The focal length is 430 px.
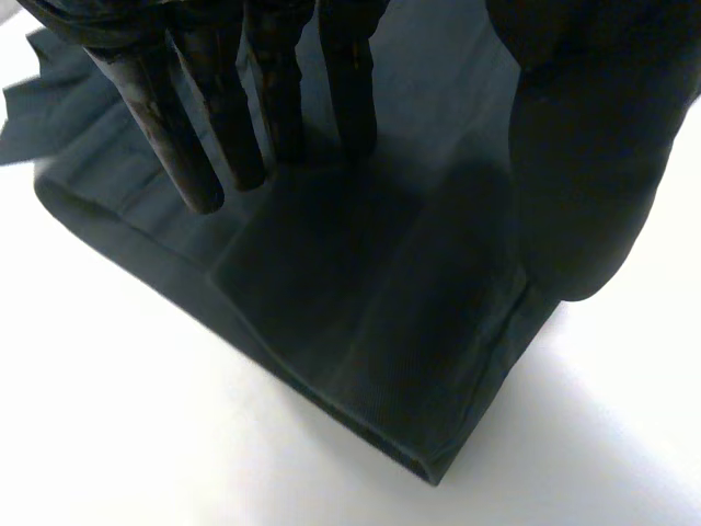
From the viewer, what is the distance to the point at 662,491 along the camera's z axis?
0.136 metres

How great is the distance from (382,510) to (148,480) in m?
0.091

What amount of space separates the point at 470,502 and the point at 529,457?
0.025 meters

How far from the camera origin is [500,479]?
145mm

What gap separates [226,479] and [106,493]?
0.161 ft

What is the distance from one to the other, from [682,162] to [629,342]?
8.5cm

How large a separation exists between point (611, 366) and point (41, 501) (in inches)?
8.83

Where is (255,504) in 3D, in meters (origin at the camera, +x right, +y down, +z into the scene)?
(-0.035, 0.087, 0.156)

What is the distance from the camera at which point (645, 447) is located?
14.2 centimetres

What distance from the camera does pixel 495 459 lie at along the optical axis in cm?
14.8

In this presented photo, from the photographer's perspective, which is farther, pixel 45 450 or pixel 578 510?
pixel 45 450

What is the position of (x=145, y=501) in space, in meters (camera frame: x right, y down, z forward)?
(-0.079, 0.090, 0.162)

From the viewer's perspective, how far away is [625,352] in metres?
0.154

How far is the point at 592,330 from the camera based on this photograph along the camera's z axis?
16.0 cm

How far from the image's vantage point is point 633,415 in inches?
5.75

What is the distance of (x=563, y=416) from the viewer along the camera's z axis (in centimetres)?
15.0

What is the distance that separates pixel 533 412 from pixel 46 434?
0.646ft

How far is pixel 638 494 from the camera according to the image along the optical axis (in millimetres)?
136

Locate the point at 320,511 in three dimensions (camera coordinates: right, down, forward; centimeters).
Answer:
(-1.1, 8.7, 15.1)

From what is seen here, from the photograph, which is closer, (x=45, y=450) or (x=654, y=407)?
(x=654, y=407)
